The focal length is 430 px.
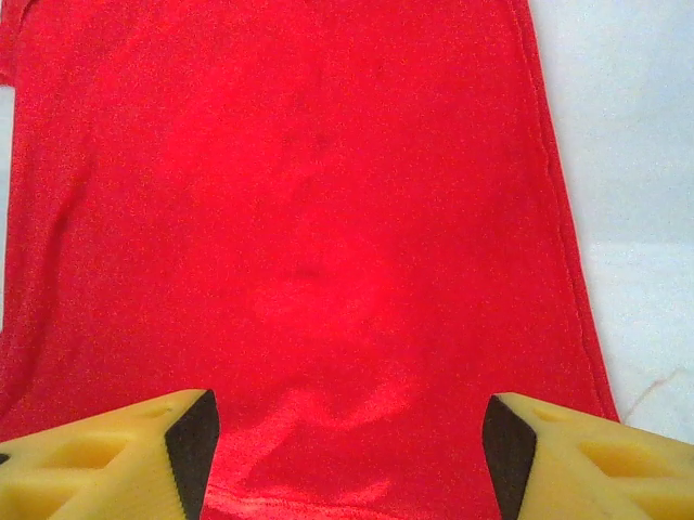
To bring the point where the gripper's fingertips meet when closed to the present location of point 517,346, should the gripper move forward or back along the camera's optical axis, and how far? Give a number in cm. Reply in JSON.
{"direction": "forward", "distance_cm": 11.6}

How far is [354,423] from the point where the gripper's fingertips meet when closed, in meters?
0.152

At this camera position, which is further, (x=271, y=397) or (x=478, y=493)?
(x=271, y=397)

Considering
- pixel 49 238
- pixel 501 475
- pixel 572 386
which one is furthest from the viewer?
pixel 49 238

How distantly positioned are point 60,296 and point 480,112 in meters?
0.358

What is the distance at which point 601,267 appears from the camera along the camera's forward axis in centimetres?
20.3

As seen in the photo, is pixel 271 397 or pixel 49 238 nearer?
pixel 271 397

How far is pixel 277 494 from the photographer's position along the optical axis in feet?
0.806

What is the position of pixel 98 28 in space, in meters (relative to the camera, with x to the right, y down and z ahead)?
(-0.244, -0.229, 0.417)

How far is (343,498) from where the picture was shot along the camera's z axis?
0.229 metres

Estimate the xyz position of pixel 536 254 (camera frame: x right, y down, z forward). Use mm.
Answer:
(97, -3, 216)

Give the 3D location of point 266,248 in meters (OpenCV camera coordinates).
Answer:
(-0.052, -0.008, 0.285)

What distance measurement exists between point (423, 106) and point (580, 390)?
17.6 centimetres

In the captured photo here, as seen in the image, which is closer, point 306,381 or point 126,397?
point 306,381

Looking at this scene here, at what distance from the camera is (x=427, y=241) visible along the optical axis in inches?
9.42

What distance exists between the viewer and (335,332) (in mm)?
251

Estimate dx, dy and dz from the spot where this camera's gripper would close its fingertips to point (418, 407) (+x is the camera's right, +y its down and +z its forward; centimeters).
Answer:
(3.7, 4.4, 12.9)

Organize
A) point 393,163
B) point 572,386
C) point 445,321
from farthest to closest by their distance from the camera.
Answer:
point 393,163, point 445,321, point 572,386

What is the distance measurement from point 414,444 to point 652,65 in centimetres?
22.6

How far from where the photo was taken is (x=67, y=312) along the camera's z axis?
13.84 inches

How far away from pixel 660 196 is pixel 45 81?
53.4cm

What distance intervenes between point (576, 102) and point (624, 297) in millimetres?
104

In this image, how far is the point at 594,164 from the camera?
21.3 centimetres

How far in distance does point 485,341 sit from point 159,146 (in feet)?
0.957

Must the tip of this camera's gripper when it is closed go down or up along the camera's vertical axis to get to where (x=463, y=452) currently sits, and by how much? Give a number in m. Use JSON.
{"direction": "down", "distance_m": 0.062}

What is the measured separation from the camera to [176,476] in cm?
7.5

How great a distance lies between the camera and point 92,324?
338mm
